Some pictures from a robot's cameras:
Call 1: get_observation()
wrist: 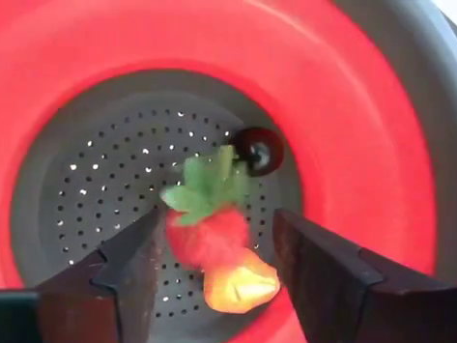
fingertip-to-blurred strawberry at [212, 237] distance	3.2 centimeters
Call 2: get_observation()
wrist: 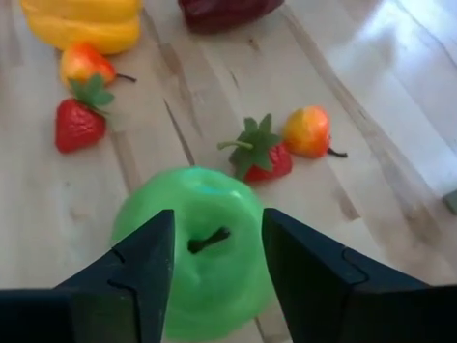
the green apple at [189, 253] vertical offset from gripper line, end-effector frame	1.7 centimeters down
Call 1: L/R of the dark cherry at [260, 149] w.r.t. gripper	right
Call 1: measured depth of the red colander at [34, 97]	10.9 centimeters
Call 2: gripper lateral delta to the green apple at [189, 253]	1.3 centimeters left
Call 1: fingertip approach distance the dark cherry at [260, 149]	4.9 centimeters
